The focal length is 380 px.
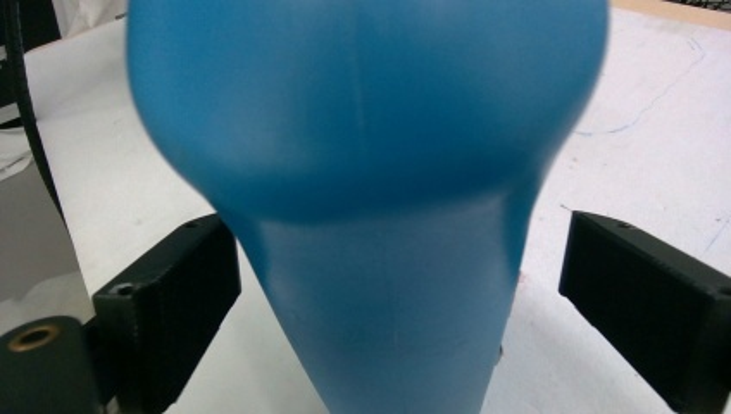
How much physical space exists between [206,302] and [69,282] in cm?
42.2

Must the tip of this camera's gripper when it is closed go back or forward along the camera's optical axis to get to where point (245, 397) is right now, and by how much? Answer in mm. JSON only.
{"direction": "forward", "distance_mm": 54}

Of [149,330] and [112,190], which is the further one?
[112,190]

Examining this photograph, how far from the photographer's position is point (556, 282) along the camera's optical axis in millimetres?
185

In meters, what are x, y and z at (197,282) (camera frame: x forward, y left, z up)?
(0.079, 0.035, -0.016)

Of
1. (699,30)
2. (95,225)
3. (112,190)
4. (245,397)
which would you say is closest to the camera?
(245,397)

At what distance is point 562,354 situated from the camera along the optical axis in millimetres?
162

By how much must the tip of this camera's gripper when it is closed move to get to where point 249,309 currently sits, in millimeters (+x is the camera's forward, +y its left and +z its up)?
(84, 69, -47)

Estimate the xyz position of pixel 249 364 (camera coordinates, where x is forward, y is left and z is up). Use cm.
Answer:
(17.6, 5.5, -7.5)

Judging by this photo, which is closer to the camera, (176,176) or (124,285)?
(124,285)

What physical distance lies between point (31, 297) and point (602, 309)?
0.505 m

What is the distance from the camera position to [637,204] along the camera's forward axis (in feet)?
0.687

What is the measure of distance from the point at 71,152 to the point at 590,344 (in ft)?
1.301

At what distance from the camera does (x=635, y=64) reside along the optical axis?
30.0 cm

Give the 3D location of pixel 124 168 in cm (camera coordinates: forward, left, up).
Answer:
(29.2, 18.8, 3.0)

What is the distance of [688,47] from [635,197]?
0.632 feet

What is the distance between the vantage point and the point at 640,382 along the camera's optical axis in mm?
151

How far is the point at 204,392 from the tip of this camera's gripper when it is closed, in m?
0.128

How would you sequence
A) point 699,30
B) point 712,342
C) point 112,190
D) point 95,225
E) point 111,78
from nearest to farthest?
point 712,342
point 95,225
point 112,190
point 699,30
point 111,78

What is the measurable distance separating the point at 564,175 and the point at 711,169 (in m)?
0.082

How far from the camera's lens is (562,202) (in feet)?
0.710

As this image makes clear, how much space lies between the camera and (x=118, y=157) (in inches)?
11.93

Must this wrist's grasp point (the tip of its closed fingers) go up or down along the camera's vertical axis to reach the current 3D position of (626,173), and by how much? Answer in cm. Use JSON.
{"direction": "up", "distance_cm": 2.7}

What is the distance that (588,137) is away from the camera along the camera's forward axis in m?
0.251

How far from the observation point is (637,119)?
25.6 centimetres

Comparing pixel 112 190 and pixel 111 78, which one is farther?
pixel 111 78

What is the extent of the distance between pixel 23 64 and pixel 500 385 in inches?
18.77
